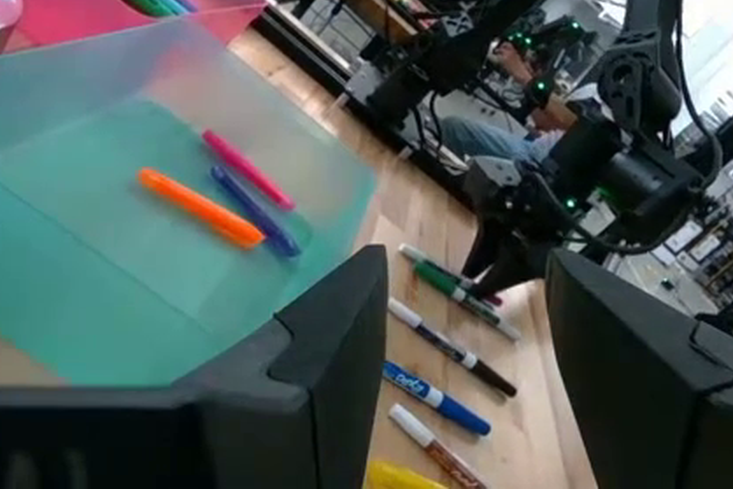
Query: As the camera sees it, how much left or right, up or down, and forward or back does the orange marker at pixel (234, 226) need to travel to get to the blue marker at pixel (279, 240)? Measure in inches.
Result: Right: 0.9 inches, then down: 0.5 inches, then forward: 1.2 inches
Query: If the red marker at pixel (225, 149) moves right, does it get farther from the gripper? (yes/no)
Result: No
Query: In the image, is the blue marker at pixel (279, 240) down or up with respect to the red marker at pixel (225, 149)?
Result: Down
